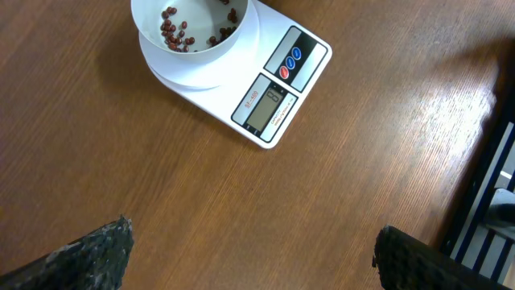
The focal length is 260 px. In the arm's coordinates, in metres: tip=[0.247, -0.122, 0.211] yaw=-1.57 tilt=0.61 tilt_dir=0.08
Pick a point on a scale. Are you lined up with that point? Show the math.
Scale: pixel (273, 89)
Where the gripper would land if lowered straight down: (266, 202)
Gap right in the picture ≈ 0.009 m
Gap up in the picture ≈ 0.135 m
Picture right, in the arm's axes = (cos(yaw), sin(yaw)) = (cos(-1.57), sin(-1.57)) = (0.001, -1.000)
Picture up, in the arm's axes = (-sin(yaw), cos(yaw)) = (1.000, 0.001)
Move = gap right × picture right + gap up × picture up = 0.009 × (0.001, -1.000) + 0.135 × (1.000, 0.001) = (0.135, -0.009) m
New position = tip + move = (0.247, -0.122) + (0.135, -0.009) = (0.382, -0.131) m
Length of the move = √(0.135² + (-0.009)²) = 0.135 m
Lined up (within 0.02 m)? 0.135 ≥ 0.02, so no
